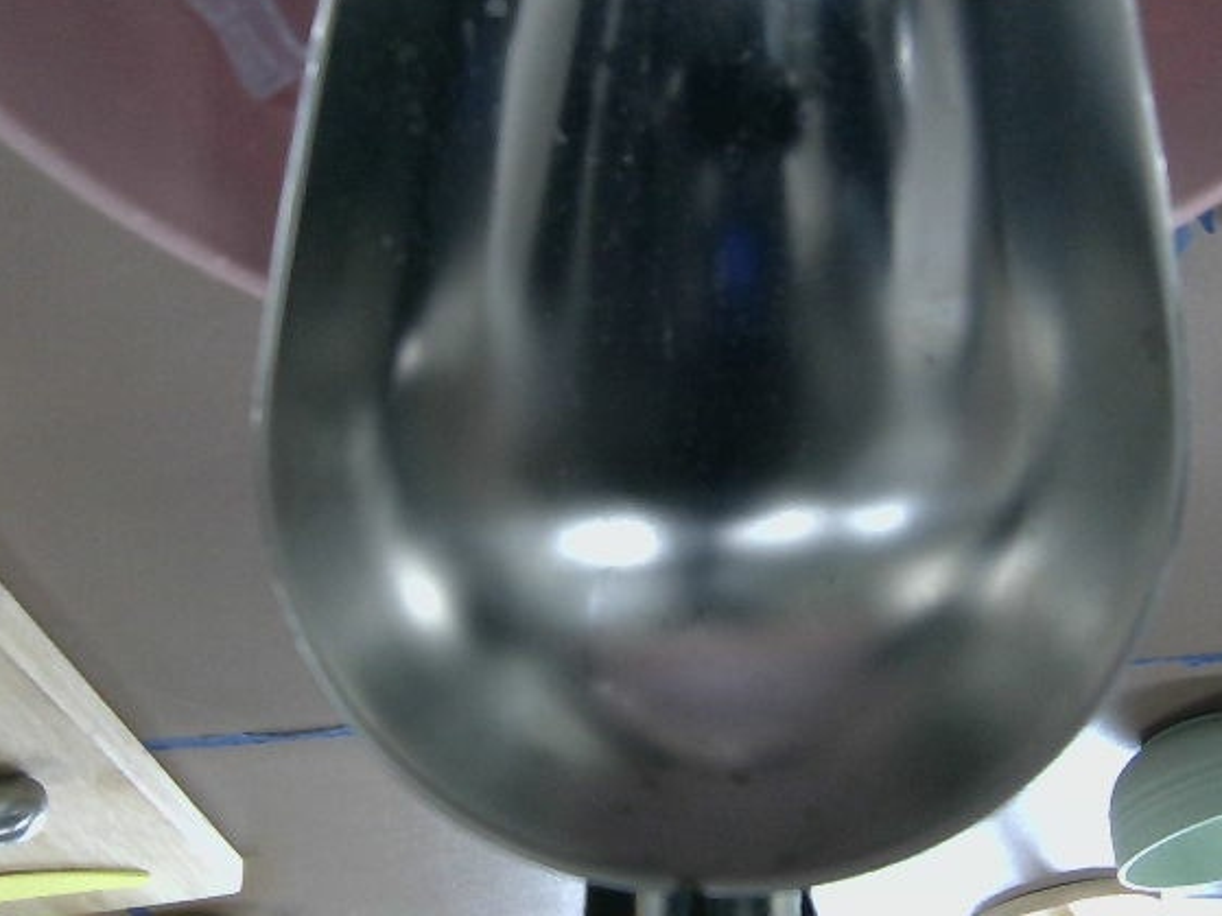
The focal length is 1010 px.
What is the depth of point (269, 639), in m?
0.37
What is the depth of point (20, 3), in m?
0.11
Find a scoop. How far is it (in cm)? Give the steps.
Position in the image: (724, 412)
Edges: (265, 380), (1177, 380)
Size in pixels = 1177 - 265 = 912 px
Actual size ≈ 9.2 cm
Distance from the camera = focal length × actual size / size in pixels = 1010 × 9.2 / 912 = 10.2 cm
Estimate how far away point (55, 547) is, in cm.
31.9
